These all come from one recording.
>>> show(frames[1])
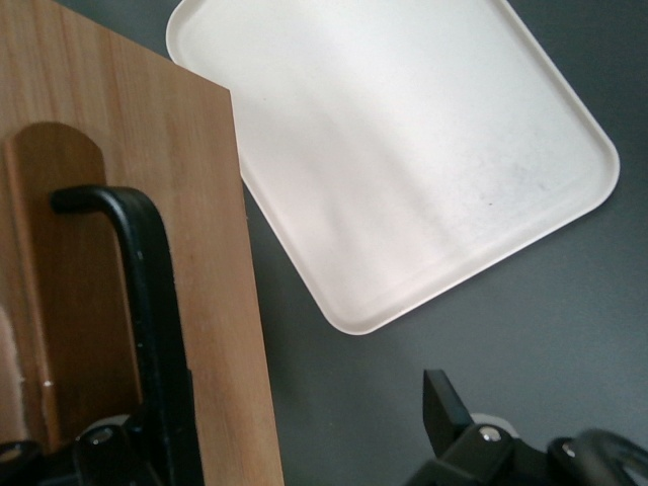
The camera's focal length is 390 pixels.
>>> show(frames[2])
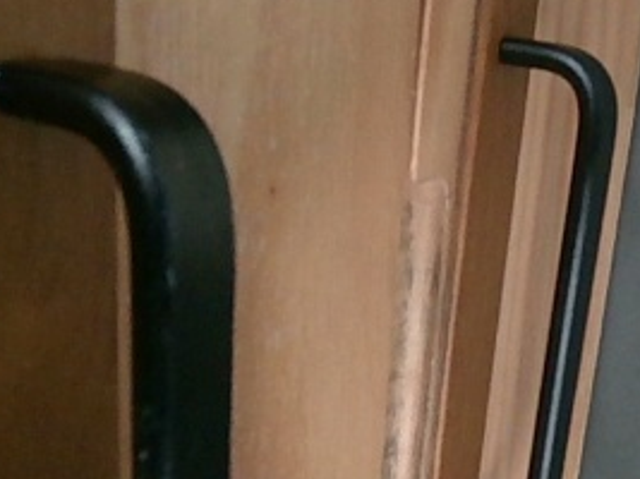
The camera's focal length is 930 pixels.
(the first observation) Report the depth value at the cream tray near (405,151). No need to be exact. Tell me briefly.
Maybe 34 centimeters.
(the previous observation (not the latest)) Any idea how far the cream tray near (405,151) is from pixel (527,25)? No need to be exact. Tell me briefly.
It's about 13 centimeters.
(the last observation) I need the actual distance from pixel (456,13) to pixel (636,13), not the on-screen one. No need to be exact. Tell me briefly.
They're about 13 centimeters apart.
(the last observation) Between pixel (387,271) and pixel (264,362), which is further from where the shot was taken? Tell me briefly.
pixel (387,271)
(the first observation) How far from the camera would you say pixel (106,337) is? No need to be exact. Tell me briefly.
Roughly 13 centimeters from the viewpoint.
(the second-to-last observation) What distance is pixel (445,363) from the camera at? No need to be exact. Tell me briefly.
The camera is 35 centimeters from pixel (445,363).
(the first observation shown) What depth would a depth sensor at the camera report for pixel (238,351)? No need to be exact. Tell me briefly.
Roughly 19 centimeters from the viewpoint.
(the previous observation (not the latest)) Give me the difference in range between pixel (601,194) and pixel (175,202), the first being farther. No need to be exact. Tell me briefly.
Pixel (601,194) sits 12 centimeters further back.
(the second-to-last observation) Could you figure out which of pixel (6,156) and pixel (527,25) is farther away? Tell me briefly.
Pixel (527,25) lies farther out.
